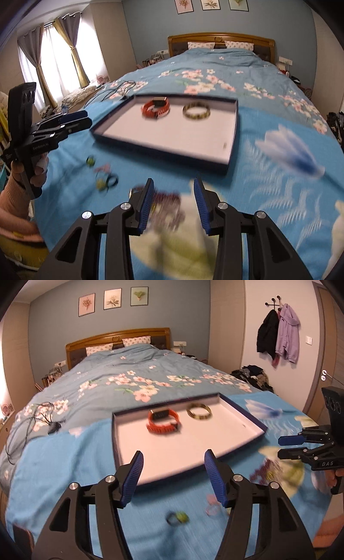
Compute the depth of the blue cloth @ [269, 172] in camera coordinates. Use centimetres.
about 15.4 centimetres
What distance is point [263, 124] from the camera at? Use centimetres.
about 22.4 centimetres
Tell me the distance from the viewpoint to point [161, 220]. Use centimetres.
about 14.0 centimetres
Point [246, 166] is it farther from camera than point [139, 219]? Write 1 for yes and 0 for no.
1
